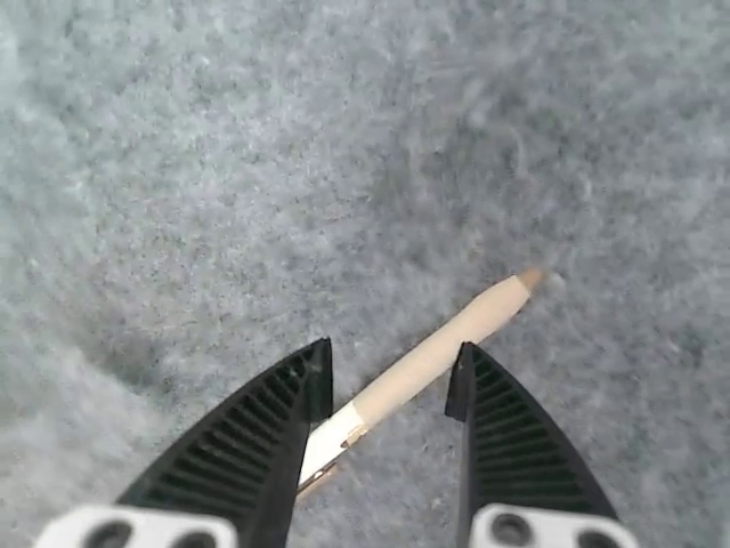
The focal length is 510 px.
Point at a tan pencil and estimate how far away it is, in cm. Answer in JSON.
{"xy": [439, 354], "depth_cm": 15.6}
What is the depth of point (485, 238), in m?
0.154
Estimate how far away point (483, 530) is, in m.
0.074
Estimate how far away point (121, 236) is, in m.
0.171
